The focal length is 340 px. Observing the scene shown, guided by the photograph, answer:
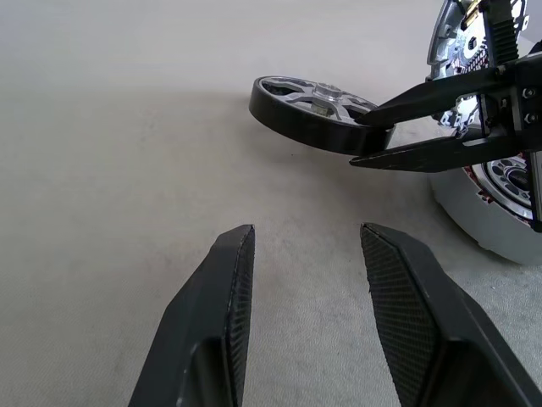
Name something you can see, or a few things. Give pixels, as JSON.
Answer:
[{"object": "rotor", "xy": [315, 110]}]

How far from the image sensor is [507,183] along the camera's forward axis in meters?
0.15

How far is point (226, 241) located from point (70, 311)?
0.165ft

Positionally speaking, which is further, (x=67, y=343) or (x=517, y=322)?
(x=517, y=322)

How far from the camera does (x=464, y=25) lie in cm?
13.7

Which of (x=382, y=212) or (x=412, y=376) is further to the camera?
(x=382, y=212)

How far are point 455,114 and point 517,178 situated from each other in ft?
0.14

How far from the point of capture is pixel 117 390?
0.279 ft

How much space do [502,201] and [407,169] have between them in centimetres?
4.0

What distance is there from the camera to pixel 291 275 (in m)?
0.12

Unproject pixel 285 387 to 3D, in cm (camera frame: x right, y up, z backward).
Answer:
(0.5, -5.1, -9.3)

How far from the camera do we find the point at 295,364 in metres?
0.10

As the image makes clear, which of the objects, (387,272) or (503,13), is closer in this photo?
(387,272)

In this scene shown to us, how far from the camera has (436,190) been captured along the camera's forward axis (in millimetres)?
157

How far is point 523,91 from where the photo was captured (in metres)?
0.12

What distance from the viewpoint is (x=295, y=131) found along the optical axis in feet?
0.48

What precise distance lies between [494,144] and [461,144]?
0.01m

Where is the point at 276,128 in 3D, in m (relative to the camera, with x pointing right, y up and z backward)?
(0.003, 0.036, -0.152)
